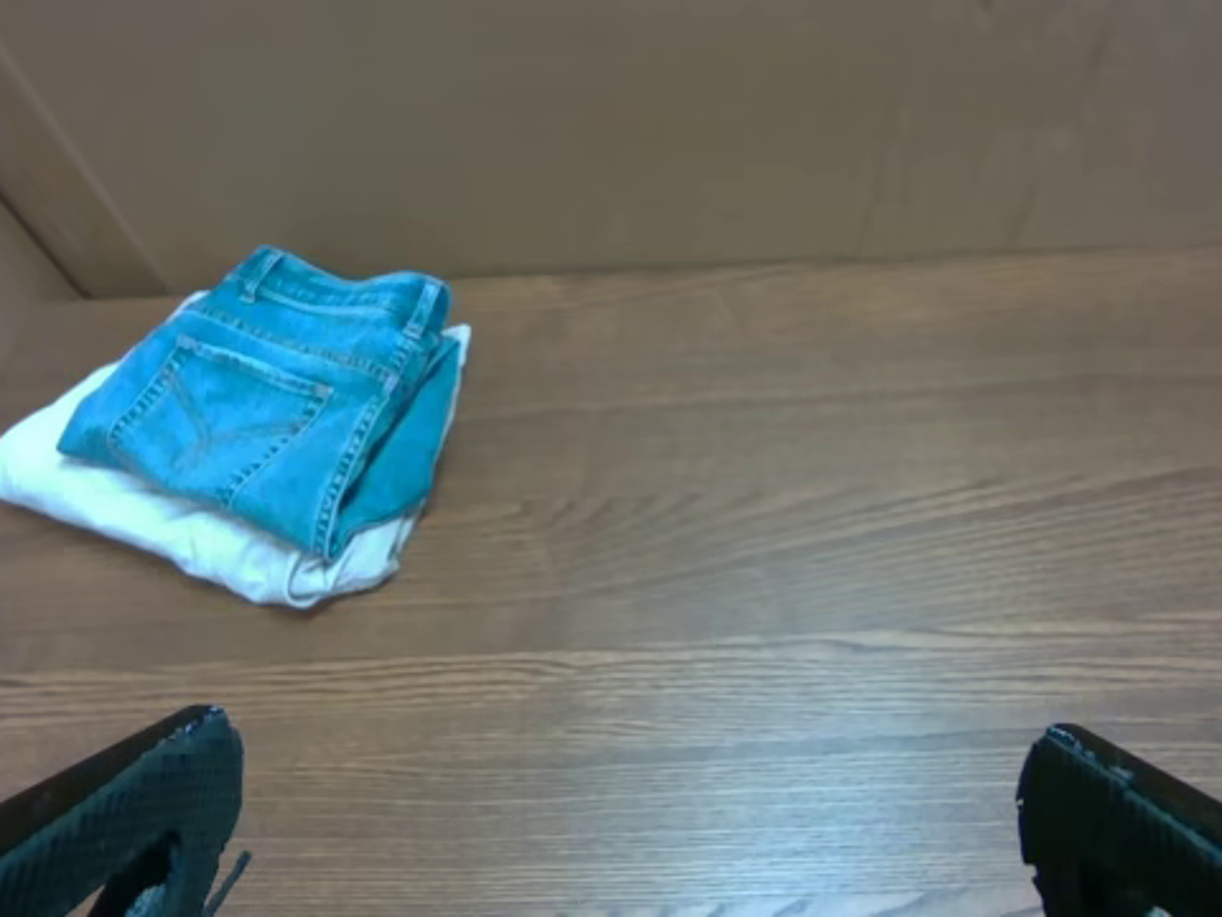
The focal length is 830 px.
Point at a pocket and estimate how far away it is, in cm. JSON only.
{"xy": [222, 408], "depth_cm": 60.6}
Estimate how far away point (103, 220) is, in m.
0.722
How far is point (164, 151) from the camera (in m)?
0.668
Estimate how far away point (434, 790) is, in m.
0.520
